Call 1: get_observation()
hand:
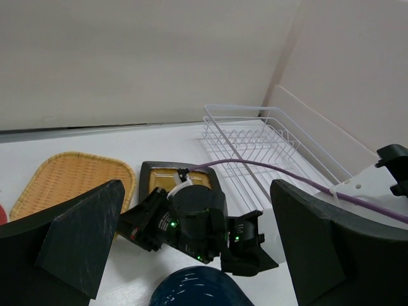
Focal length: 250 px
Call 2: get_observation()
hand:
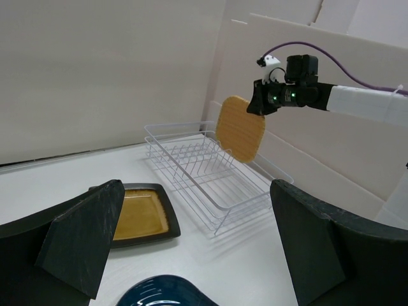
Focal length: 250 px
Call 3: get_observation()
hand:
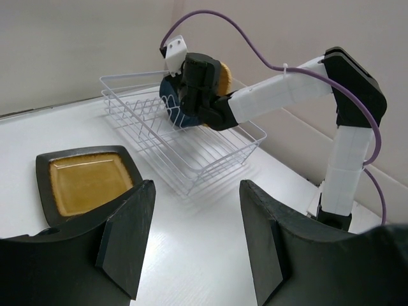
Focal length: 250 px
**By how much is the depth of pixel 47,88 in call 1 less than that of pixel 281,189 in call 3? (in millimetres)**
141

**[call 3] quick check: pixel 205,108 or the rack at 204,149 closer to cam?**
pixel 205,108

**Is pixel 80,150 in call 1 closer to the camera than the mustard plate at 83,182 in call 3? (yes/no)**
no

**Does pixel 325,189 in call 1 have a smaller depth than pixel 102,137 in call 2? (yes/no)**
yes

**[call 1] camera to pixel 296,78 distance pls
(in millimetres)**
935

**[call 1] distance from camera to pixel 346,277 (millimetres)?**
71

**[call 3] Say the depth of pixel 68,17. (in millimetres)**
622

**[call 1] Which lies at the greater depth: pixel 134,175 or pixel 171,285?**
pixel 134,175

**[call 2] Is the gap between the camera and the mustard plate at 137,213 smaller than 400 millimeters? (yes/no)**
no

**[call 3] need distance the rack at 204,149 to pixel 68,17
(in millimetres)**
495

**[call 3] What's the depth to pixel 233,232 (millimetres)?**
568

